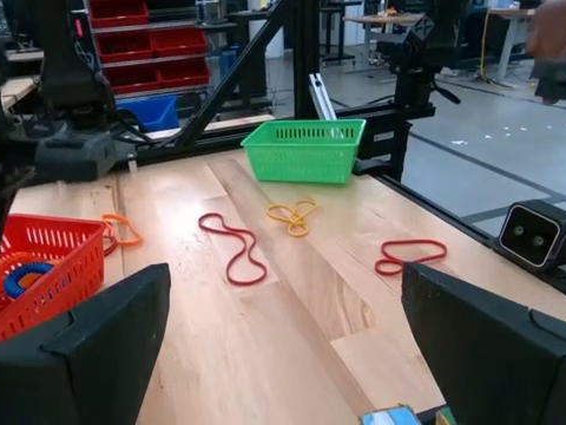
Input: Give me the depth of the spot at (555, 379). (Unit: mm)
Output: ~62 millimeters
Input: What is the depth value of the spot at (184, 353)? (Unit: mm)
Output: ~269 millimeters
Input: How far is the spot at (46, 139) from where the picture was taken? (Unit: mm)
Output: ~209 millimeters
Input: What is the depth value of the spot at (2, 157)? (Unit: mm)
Output: ~205 millimeters
Input: Out of the spot at (415, 51) and the spot at (223, 370), which one is the farther away?
Output: the spot at (415, 51)
Input: Along the viewing direction, how far away is the spot at (110, 326)? (Unit: mm)
Output: ~69 millimeters
Input: How far is the spot at (46, 139) away from the spot at (2, 157)? (Unit: mm)
Output: ~26 millimeters
